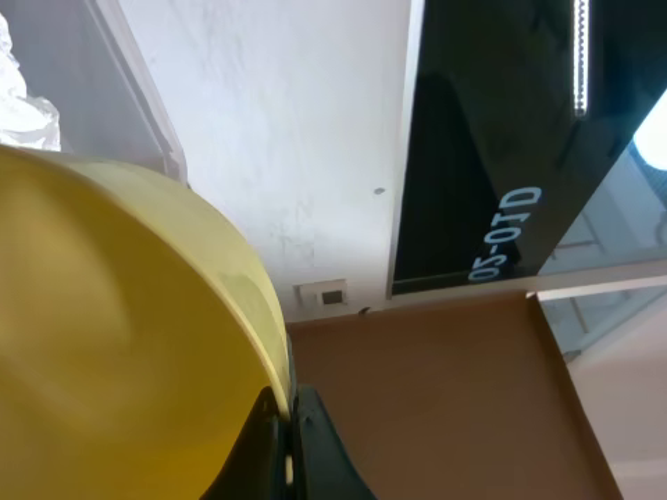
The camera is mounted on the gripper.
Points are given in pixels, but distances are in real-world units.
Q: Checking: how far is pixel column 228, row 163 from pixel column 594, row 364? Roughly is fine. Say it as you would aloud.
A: One hundred eighty-six centimetres
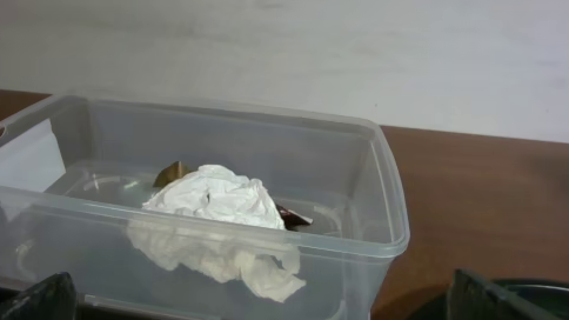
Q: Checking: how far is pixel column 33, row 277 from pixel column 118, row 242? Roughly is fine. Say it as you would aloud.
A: Nine centimetres
